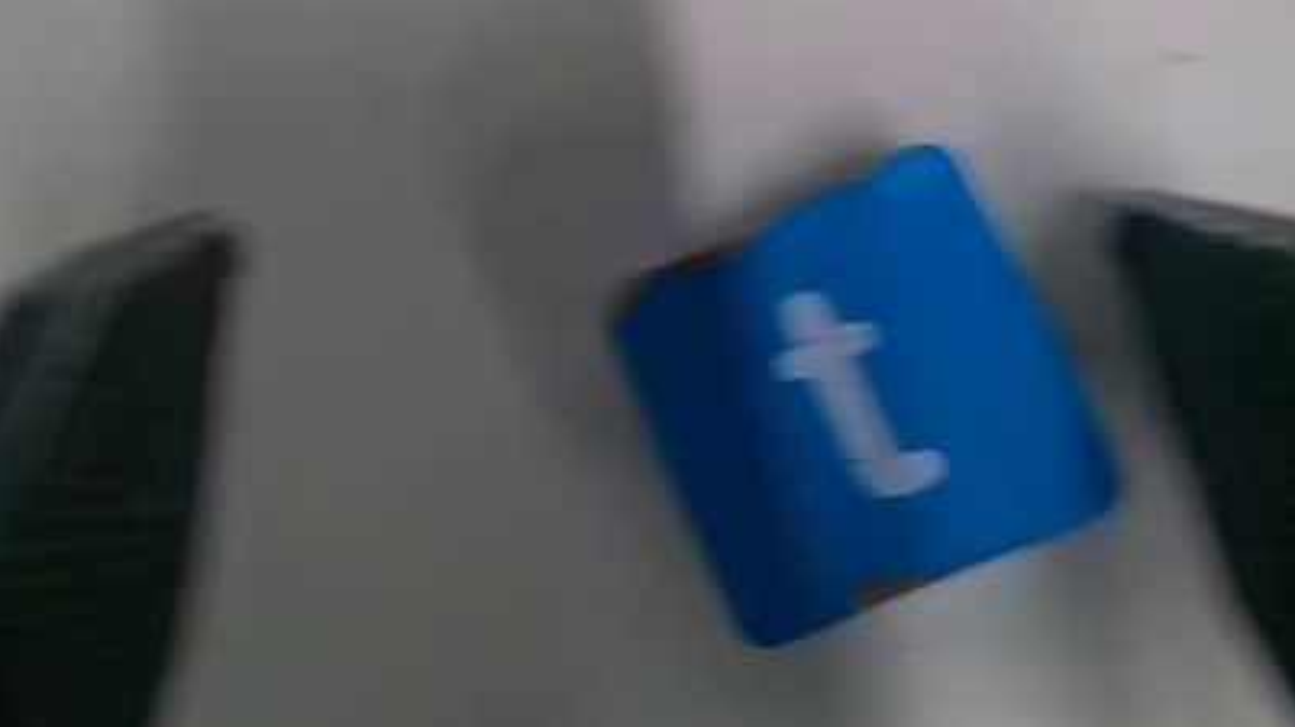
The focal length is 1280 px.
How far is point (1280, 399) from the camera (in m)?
0.079
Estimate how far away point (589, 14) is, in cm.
11.7
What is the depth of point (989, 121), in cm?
11.1
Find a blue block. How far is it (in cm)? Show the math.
Location: (863, 402)
Edge pixels: (673, 484), (1043, 315)
Size in pixels = √((1043 − 673)² + (484 − 315)²) = 407 px
Real size ≈ 3.1 cm
Depth = focal length × real size ÷ size in pixels = 1280 × 3.1 ÷ 407 = 9.7 cm
